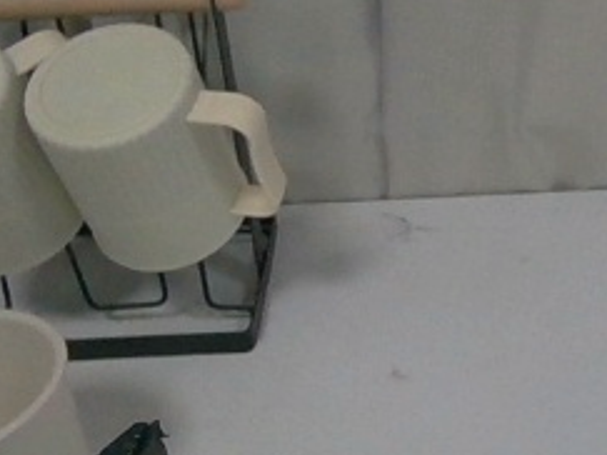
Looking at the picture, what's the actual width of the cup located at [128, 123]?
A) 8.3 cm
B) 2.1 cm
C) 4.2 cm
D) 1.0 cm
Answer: A
